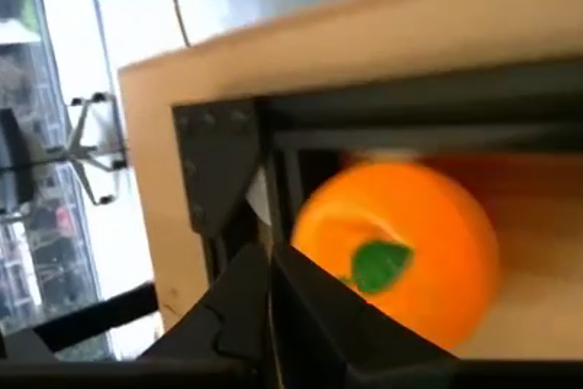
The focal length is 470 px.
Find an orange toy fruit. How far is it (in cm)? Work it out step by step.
Location: (392, 230)
Edges: (325, 184), (492, 295)
Size in pixels = sqrt((492 - 325)^2 + (295 - 184)^2) = 201 px
Physical size ≈ 4.7 cm
Depth = focal length * physical size / size in pixels = 470 * 4.7 / 201 = 11.0 cm
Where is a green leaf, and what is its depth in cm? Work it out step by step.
Location: (382, 259)
Edges: (382, 241), (382, 291)
Size in pixels = 291 - 241 = 50 px
Physical size ≈ 1.1 cm
Depth = focal length * physical size / size in pixels = 470 * 1.1 / 50 = 10.3 cm
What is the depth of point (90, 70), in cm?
244.0
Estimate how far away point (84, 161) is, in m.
2.534
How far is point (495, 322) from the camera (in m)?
0.134
